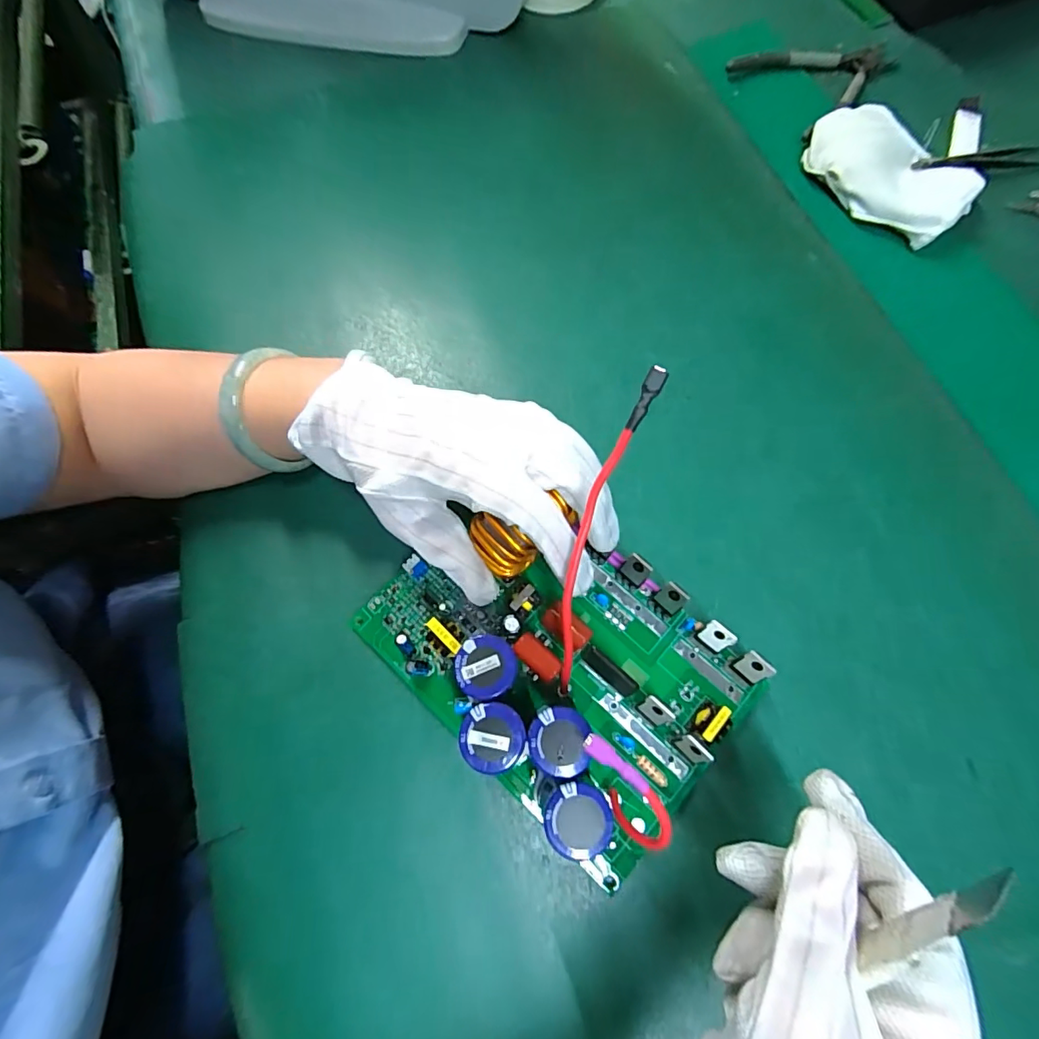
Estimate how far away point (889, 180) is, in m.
0.39
